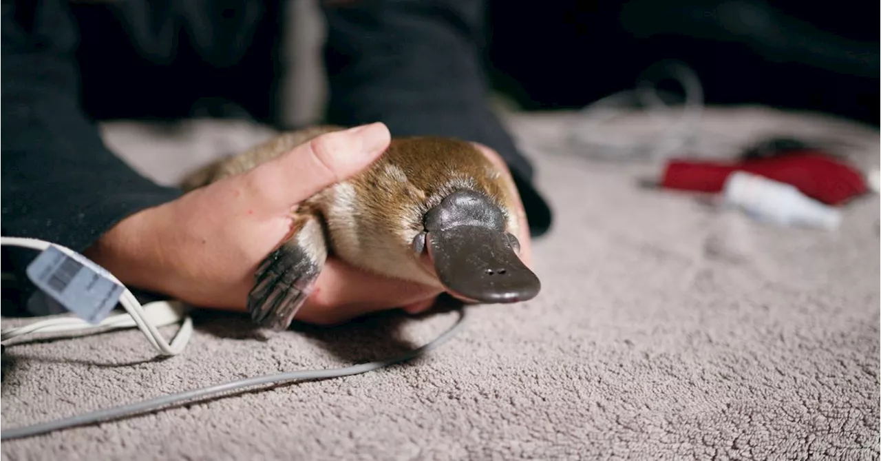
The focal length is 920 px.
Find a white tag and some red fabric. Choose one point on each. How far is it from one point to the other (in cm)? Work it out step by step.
White tag: at (75, 284), depth ≈ 35.5 cm
Red fabric: at (777, 168), depth ≈ 68.0 cm
Gap in the image plane ≈ 39.6 cm
Depth gap = 68.0 - 35.5 = 32.5 cm
Straight-line distance = √(gap in the image plane² + depth gap²) = √(39.6² + 32.5²) = 51.2 cm
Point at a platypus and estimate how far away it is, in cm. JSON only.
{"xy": [393, 226], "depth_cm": 40.1}
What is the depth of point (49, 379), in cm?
38.3
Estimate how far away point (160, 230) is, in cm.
42.6
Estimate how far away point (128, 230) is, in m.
0.432
